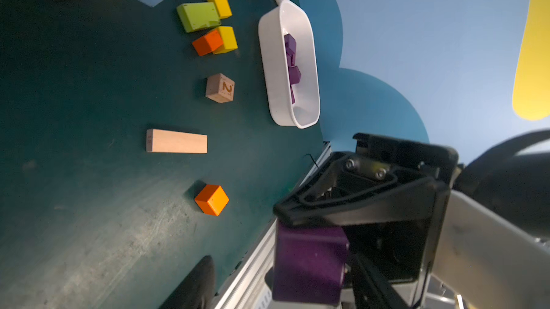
Relative to my gripper, is the dark-purple brick on the left or the right?
Right.
